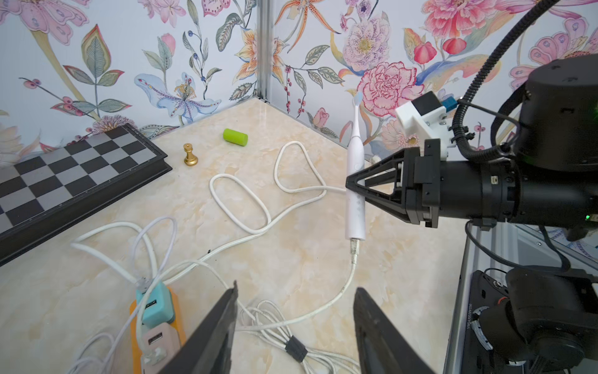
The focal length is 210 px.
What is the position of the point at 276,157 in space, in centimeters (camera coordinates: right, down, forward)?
(-5.1, -5.9, 53.9)

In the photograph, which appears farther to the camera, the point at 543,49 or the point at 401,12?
the point at 401,12

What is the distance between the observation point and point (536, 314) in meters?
0.241

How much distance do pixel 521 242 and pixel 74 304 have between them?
0.822 metres

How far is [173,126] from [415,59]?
63.7 centimetres

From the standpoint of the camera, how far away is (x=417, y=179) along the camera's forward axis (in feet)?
0.652

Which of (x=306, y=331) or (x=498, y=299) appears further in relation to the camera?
(x=498, y=299)

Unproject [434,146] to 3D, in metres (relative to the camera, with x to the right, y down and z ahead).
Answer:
(0.134, -0.032, 0.202)

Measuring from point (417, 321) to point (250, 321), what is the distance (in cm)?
25.9

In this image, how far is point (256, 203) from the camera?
0.436 metres

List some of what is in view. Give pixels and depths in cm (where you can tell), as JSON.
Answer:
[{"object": "charging cable", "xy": [343, 293]}, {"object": "electric toothbrush", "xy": [356, 210], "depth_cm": 25.6}, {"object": "chessboard", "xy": [64, 181], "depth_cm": 36.7}, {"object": "table", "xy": [404, 274], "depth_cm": 37.7}]

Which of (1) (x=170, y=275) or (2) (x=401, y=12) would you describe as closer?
(1) (x=170, y=275)

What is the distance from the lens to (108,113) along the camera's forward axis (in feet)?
1.494

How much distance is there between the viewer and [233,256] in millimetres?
358

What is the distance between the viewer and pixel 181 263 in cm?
33.5

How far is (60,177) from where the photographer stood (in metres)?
0.371

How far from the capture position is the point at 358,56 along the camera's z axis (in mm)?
549

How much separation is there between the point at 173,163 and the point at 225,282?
11.58 inches
